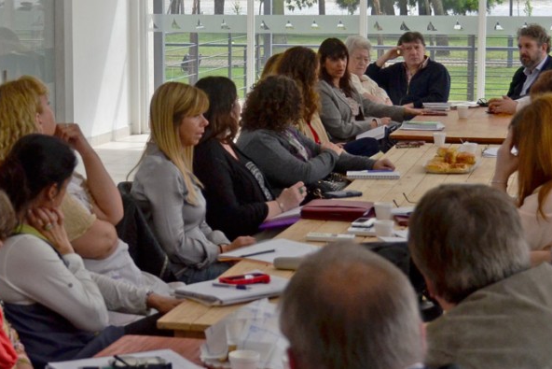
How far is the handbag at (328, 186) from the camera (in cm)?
618.0
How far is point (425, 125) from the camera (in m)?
7.766
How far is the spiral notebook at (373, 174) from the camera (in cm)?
575.0
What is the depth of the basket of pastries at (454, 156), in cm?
593.0
